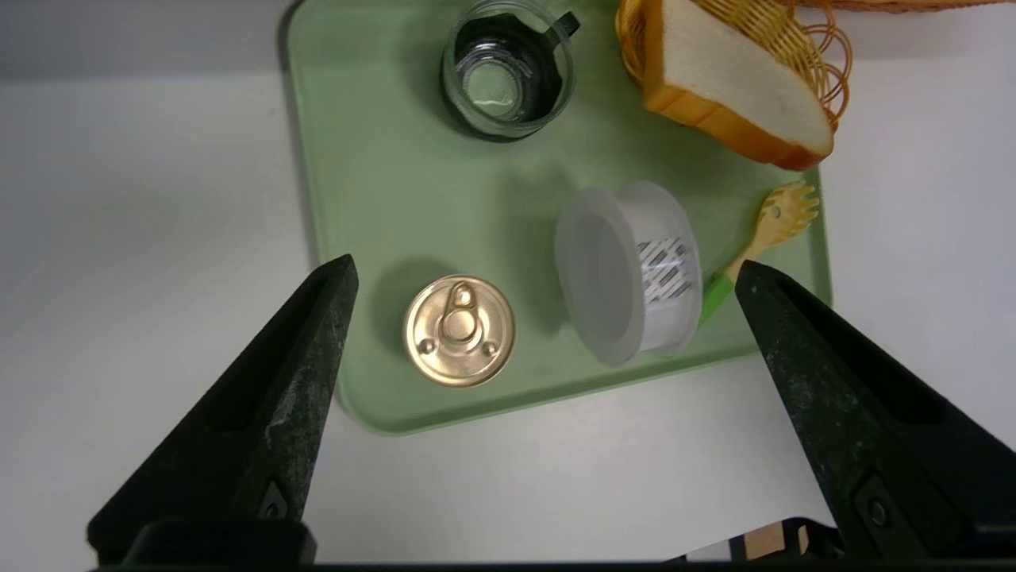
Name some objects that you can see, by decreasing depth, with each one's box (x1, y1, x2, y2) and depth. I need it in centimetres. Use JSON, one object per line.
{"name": "wooden fork", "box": [698, 181, 820, 327], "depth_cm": 39.7}
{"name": "wicker basket", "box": [615, 0, 852, 130], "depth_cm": 35.7}
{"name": "glass mug", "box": [440, 0, 579, 142], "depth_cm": 32.5}
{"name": "green tray", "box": [287, 0, 831, 434], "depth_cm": 32.1}
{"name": "gold tin can", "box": [403, 275, 515, 388], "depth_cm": 29.6}
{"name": "bread slice", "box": [643, 0, 833, 171], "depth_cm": 29.2}

